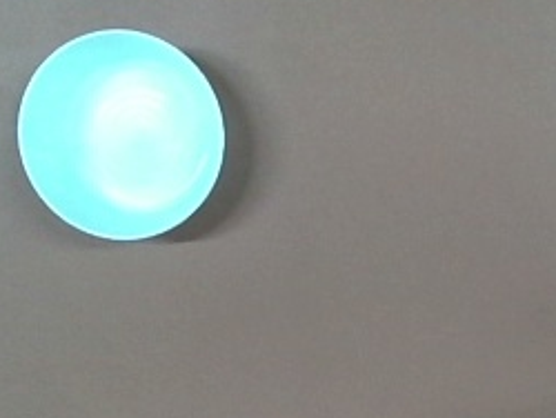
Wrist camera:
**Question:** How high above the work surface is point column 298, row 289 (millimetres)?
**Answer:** 0 mm

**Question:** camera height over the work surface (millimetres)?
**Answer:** 544 mm

